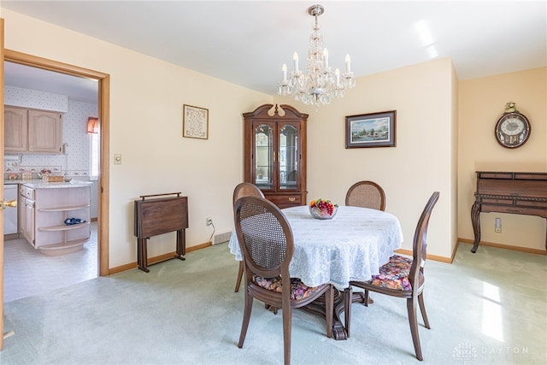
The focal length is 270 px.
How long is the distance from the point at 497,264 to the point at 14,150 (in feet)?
22.9

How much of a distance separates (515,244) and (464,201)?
787 millimetres

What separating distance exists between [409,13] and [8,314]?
3.88 m

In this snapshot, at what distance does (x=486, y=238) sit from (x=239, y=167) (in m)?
3.71

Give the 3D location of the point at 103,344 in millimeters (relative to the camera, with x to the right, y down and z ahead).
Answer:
(-1056, 1011, 1699)

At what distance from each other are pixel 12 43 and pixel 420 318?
3854 mm

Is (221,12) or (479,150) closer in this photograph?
(221,12)

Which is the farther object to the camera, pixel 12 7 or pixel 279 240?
pixel 12 7

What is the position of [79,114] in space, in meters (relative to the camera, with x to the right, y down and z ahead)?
(-3.76, -1.33, 5.30)

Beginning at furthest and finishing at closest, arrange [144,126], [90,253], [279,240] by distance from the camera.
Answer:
[90,253] → [144,126] → [279,240]

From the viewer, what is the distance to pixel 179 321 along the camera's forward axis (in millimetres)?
1958

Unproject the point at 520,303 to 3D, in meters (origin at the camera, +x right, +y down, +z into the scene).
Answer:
(2.00, 0.97, 2.20)

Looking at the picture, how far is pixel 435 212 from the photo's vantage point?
3.27 meters

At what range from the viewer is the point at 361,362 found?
1.55m

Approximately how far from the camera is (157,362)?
5.10 feet

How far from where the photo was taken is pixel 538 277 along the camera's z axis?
2711 mm

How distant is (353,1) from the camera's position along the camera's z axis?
204 centimetres

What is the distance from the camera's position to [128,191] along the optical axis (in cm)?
298

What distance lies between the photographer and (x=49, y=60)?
2398mm

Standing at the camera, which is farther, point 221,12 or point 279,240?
point 221,12

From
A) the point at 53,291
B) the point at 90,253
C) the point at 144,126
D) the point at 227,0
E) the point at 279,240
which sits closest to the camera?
the point at 279,240

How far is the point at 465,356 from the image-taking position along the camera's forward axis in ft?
5.24

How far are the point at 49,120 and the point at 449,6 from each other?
592cm
